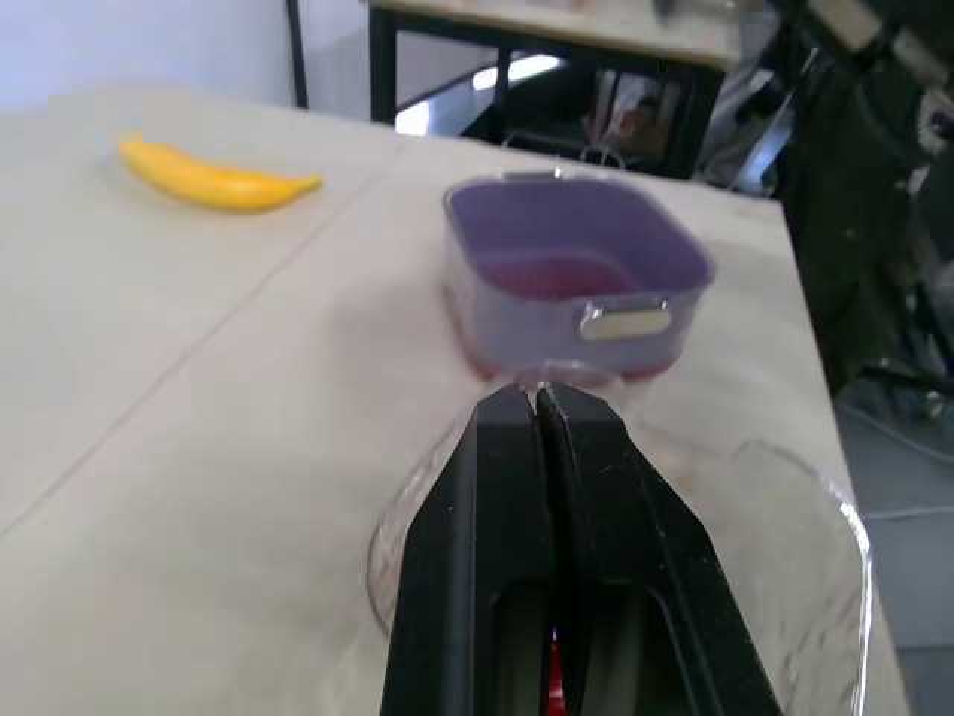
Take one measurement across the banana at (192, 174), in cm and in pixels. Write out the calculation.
True size ≈ 14.9 cm
Endpoints: (125, 160), (294, 197)
Apparent size = √((294 - 125)² + (197 - 160)²) = 173 px
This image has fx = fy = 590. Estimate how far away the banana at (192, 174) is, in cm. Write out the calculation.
Distance from the camera = focal length × true size / apparent size = 590 × 14.9 / 173 = 50.8 cm
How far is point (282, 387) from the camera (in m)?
0.339
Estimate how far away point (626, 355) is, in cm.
34.6
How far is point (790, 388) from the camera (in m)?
0.386
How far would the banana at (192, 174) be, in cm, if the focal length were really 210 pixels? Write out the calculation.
Distance from the camera = focal length × true size / apparent size = 210 × 14.9 / 173 = 18.1 cm
